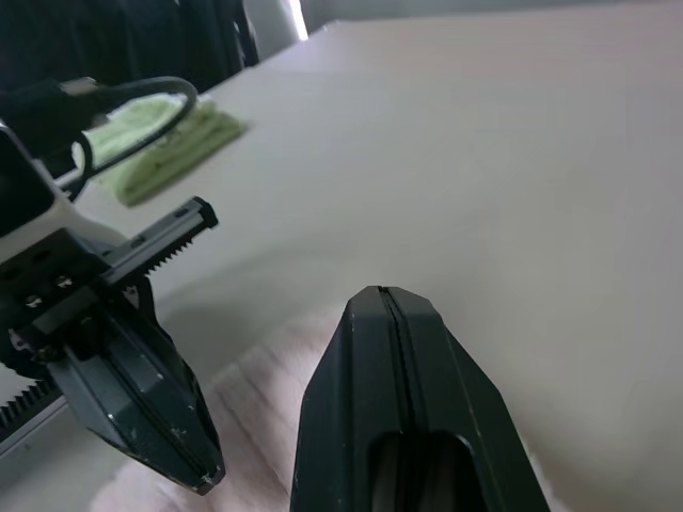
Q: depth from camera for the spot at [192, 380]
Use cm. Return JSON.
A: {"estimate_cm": 12.7}
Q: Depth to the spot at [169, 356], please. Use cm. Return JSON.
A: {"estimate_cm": 12.9}
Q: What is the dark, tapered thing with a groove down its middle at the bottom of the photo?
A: It looks like a closed robot gripper, seen from the wrist camera.
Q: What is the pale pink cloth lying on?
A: The pale tabletop
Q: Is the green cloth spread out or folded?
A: Folded
